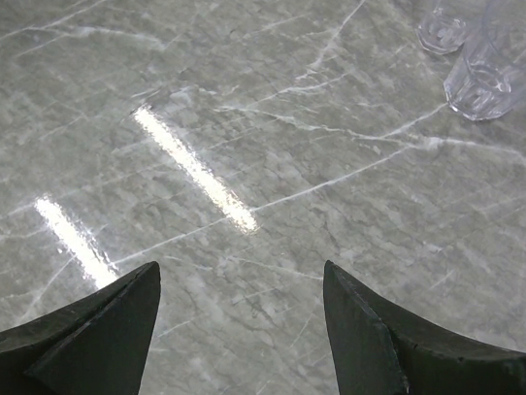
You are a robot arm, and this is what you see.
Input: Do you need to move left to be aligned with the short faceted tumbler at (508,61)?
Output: nope
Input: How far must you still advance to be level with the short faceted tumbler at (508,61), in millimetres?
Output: 283 mm
